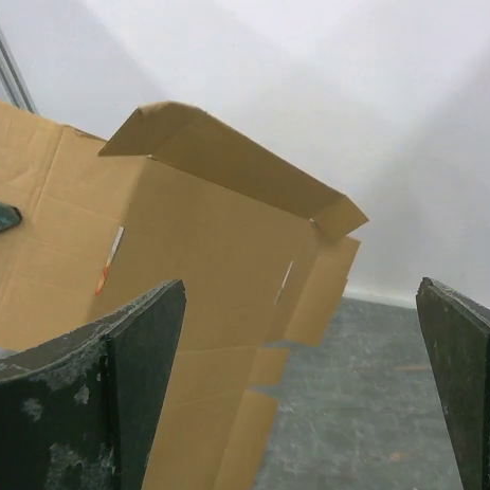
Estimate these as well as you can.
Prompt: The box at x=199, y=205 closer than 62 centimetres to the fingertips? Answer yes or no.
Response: yes

